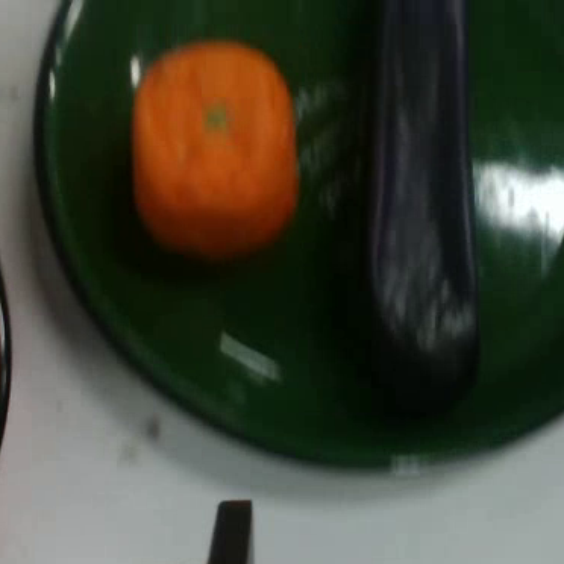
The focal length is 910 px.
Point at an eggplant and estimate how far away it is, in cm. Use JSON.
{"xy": [420, 244], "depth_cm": 28.9}
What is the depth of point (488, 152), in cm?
32.9
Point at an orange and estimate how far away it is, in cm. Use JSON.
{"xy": [216, 147], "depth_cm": 27.7}
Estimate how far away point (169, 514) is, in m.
0.32
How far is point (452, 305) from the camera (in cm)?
28.7
